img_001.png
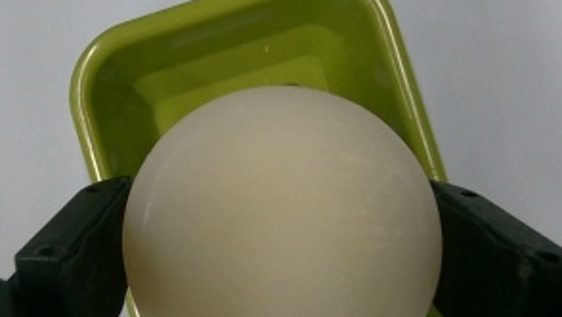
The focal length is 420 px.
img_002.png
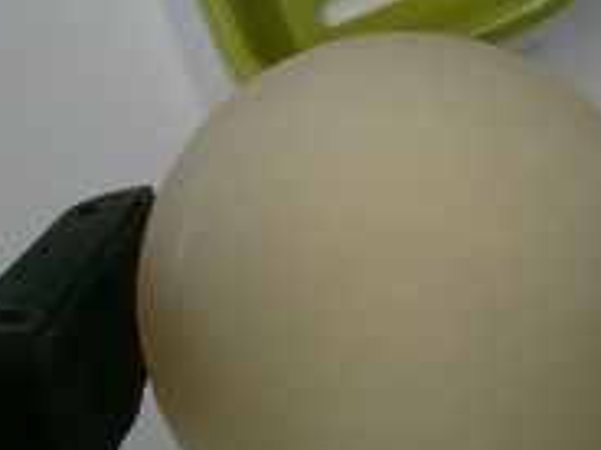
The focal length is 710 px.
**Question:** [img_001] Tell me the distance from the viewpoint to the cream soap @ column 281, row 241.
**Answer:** 75 mm

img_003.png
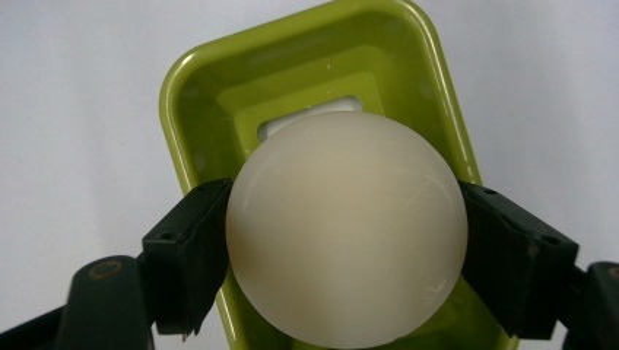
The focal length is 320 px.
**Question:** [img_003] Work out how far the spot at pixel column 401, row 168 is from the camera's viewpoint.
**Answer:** 74 mm

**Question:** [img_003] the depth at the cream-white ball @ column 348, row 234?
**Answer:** 74 mm

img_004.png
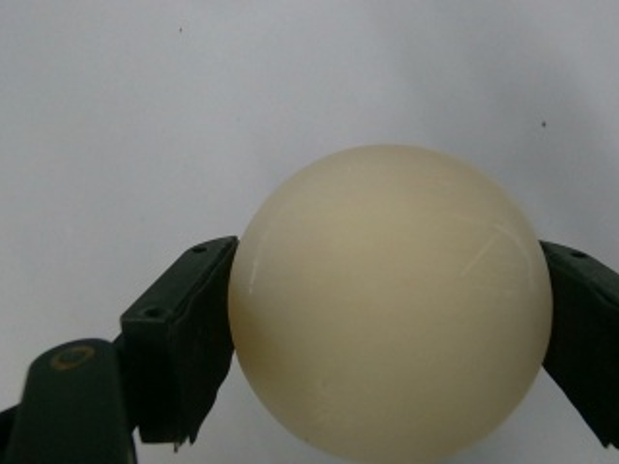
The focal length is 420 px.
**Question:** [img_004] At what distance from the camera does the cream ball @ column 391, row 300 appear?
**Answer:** 74 mm

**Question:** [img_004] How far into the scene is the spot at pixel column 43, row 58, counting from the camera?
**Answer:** 170 mm

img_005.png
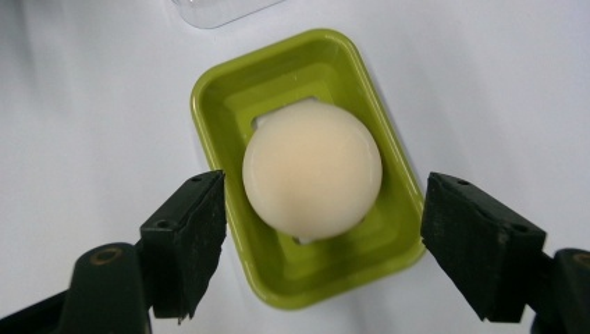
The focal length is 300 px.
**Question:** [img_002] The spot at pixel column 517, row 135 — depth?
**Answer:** 75 mm

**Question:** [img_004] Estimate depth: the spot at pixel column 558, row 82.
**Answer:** 144 mm

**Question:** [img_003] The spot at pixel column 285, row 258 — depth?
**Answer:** 76 mm

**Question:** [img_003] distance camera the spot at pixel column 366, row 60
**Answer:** 121 mm

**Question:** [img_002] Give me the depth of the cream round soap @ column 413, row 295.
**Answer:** 76 mm

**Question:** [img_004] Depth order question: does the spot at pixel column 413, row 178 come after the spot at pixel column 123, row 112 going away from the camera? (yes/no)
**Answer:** no

